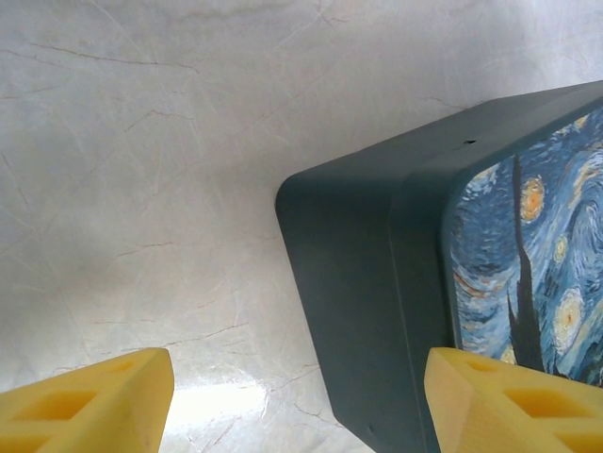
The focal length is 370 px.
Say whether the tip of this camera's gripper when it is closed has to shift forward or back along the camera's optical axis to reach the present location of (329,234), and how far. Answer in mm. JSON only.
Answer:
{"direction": "forward", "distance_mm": 27}

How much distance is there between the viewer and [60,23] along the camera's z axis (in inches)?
3.86

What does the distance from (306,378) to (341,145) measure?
4.00 inches

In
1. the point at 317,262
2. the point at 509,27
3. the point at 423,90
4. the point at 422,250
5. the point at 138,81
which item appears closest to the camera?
the point at 422,250

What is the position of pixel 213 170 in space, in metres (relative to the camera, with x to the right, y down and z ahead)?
(-0.028, -0.020, 0.126)

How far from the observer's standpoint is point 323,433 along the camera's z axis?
171 mm

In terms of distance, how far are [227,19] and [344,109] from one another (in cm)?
5.7

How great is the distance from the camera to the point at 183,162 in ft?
0.395

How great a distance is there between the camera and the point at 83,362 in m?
0.111

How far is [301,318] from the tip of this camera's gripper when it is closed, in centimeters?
6.3

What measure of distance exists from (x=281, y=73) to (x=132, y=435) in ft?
0.394

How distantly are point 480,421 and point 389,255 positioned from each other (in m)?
0.043

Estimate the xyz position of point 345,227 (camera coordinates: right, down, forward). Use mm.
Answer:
(15, 0, 111)

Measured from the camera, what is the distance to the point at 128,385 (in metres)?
0.071

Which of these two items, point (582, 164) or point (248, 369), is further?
point (248, 369)

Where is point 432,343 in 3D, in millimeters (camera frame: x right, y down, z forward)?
(35, 29, 94)

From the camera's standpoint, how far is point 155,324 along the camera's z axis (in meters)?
0.122

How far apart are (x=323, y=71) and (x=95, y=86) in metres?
0.083

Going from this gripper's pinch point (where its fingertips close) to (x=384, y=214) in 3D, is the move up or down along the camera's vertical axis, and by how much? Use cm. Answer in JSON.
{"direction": "up", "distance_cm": 3.9}

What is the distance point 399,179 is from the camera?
98 mm

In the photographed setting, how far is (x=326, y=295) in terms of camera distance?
0.440ft

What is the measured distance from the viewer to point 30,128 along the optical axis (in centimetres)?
9.7

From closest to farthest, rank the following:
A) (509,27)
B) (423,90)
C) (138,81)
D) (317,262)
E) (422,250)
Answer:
(422,250) → (138,81) → (317,262) → (423,90) → (509,27)

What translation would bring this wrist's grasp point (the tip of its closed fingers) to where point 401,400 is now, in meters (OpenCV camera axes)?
(0.032, 0.019, 0.023)

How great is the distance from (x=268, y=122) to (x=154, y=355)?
0.289 ft

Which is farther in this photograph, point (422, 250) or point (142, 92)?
point (142, 92)

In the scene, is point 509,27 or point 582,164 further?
point 509,27
